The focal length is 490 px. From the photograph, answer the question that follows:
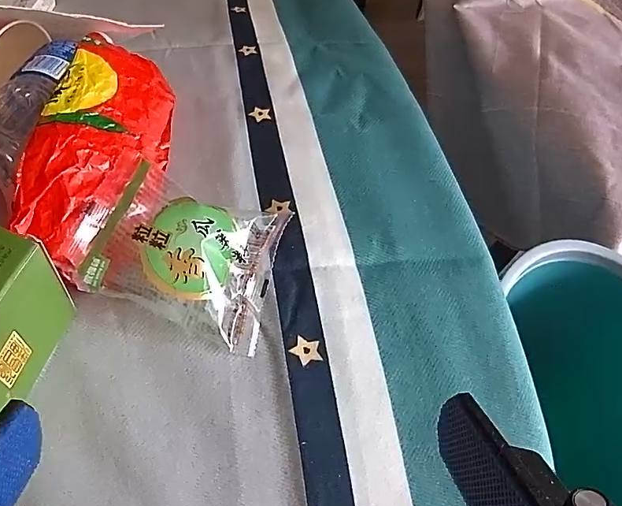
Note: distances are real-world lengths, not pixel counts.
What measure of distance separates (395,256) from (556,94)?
0.312 metres

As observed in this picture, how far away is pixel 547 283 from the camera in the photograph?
385 millimetres

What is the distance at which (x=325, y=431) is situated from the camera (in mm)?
208

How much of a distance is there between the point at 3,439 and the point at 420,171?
0.935 feet

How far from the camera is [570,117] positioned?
1.378ft

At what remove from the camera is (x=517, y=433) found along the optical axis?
0.215 metres

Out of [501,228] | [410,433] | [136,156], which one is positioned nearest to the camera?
[410,433]

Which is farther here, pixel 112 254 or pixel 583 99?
pixel 583 99

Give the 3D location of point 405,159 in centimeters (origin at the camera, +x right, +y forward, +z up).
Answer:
(6.4, 31.8, 6.2)

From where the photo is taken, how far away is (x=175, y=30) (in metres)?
0.399

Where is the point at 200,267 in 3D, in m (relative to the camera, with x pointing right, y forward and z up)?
(-0.051, 0.218, -0.007)

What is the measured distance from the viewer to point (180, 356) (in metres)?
0.221

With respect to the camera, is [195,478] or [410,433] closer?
[195,478]

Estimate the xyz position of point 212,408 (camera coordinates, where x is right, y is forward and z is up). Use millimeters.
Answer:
(-44, 208, -71)

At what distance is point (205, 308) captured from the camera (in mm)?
234

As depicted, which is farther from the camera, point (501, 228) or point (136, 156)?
point (501, 228)

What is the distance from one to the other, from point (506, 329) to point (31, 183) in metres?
0.265

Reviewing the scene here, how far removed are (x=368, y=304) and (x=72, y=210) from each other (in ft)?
0.520

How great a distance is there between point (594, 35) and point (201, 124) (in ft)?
1.614

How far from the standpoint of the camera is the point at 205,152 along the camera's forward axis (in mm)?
303

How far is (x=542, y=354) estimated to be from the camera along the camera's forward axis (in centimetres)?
45.2

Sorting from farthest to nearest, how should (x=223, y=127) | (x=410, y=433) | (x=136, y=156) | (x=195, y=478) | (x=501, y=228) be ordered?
(x=501, y=228) > (x=223, y=127) > (x=136, y=156) > (x=410, y=433) > (x=195, y=478)

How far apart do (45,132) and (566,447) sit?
532 millimetres
